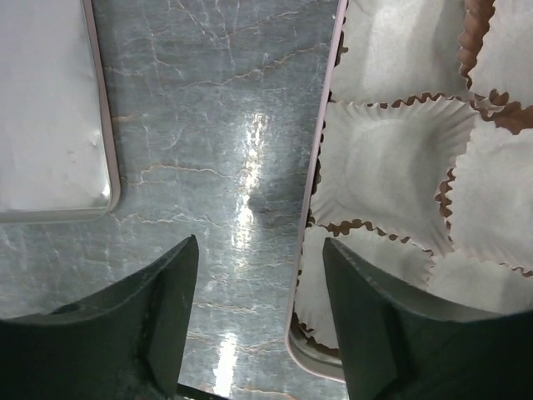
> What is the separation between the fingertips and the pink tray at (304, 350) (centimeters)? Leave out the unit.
7.9
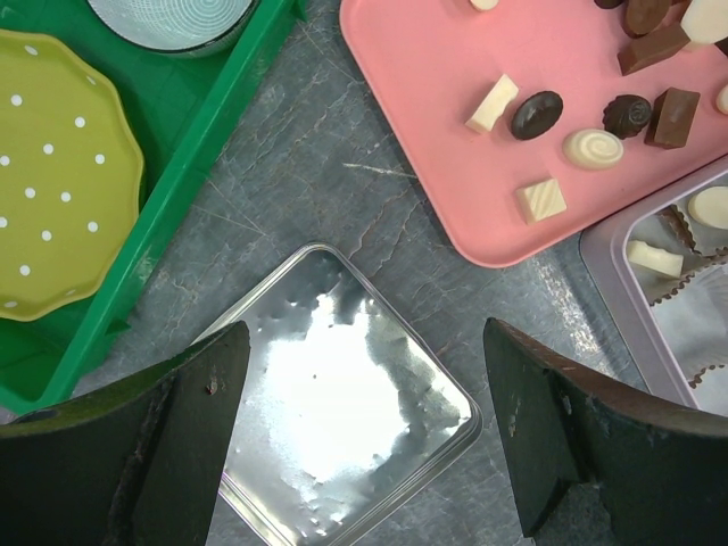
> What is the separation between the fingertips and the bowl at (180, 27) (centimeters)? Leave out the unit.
26.2
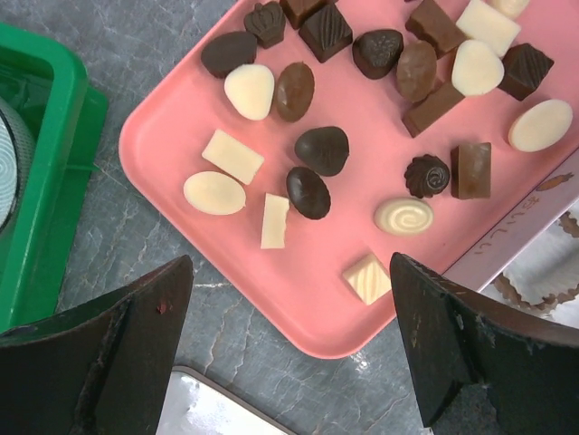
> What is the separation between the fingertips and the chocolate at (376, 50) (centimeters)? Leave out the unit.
15.5
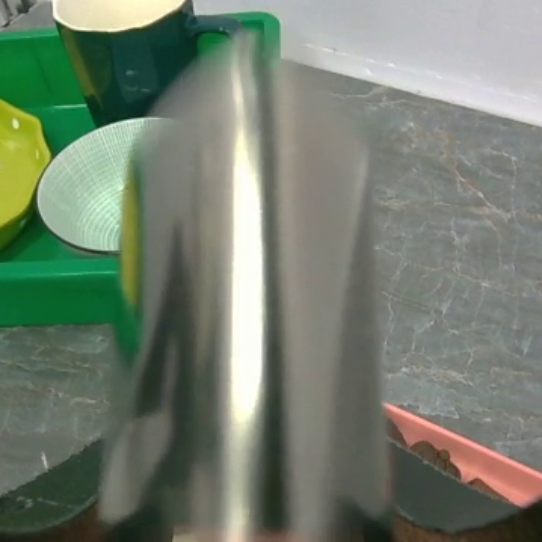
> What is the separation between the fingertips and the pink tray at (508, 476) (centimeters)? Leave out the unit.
17.7
